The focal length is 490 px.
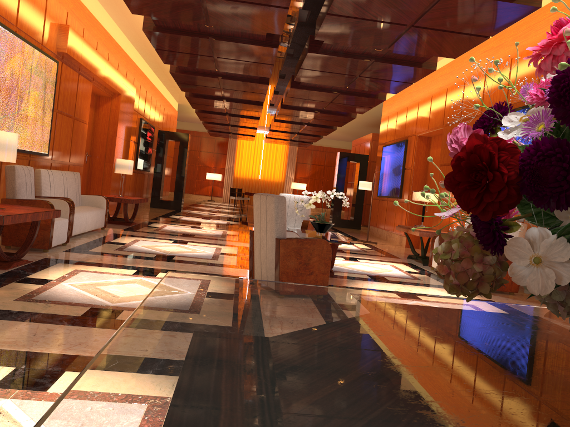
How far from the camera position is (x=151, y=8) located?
670 centimetres

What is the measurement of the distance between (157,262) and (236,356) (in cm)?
532

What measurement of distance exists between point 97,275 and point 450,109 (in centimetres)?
747

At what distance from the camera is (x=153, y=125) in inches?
623

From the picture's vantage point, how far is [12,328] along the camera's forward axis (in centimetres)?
299

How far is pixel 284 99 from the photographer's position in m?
12.6

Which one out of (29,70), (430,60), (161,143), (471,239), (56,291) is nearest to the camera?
(471,239)

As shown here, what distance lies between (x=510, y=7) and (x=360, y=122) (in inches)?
596

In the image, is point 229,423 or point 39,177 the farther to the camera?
point 39,177

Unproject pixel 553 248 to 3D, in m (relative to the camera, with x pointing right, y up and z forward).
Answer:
(0.32, -0.07, 0.59)

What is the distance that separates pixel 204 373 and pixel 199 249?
22.1 feet

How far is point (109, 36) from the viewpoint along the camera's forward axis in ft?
33.4

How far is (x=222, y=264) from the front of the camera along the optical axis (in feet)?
20.4

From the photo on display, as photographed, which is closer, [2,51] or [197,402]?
[197,402]

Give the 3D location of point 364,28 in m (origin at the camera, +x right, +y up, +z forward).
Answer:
(1.05, 2.20, 6.56)

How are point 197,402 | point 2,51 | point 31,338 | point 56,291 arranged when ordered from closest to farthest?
point 197,402
point 31,338
point 56,291
point 2,51

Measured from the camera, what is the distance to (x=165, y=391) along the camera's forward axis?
62cm

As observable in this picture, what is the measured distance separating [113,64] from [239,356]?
10.9 meters

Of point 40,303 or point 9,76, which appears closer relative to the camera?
point 40,303

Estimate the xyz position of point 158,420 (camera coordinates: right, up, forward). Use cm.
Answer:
(-14, -25, 54)

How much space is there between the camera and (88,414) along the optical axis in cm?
54

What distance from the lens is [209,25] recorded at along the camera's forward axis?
7522mm

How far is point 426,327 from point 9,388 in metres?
1.98
